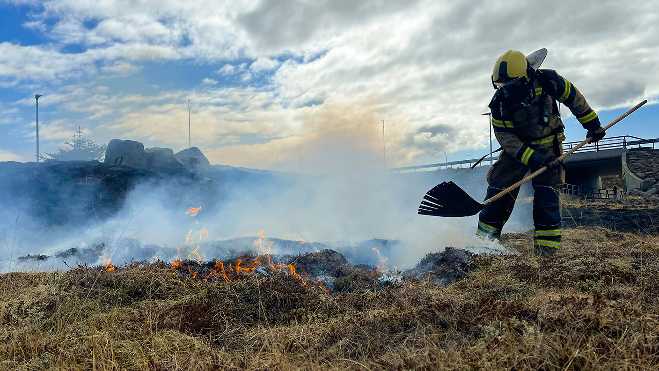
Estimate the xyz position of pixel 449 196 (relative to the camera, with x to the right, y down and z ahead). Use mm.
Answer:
(1627, 151, 5361)

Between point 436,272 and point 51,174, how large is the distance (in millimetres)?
15561

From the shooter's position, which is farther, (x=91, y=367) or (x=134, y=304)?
(x=134, y=304)

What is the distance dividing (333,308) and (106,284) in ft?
8.24

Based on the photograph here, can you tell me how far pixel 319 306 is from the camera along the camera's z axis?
352 centimetres

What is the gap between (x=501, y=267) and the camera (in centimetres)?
444

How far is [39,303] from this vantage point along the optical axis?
12.2ft

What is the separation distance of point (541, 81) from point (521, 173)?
4.30ft

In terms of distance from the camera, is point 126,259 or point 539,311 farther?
point 126,259

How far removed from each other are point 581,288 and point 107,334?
391cm

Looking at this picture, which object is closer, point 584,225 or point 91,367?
point 91,367

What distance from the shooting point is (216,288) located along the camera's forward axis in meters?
3.90

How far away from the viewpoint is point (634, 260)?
4294mm

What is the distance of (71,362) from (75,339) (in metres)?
0.35

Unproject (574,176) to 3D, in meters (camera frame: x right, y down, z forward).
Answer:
(15.16, -0.53, 24.50)

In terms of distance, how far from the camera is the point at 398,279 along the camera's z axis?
4.89m

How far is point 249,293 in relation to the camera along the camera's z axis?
12.2 feet

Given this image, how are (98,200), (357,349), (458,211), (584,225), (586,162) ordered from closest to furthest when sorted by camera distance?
(357,349) < (458,211) < (584,225) < (98,200) < (586,162)

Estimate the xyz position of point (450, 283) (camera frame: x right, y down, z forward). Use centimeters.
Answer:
(136, 110, 442)

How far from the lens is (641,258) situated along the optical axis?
4319 mm

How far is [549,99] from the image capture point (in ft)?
17.9

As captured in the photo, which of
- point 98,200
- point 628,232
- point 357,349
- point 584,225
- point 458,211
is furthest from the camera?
point 98,200

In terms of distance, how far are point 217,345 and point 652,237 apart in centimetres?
713
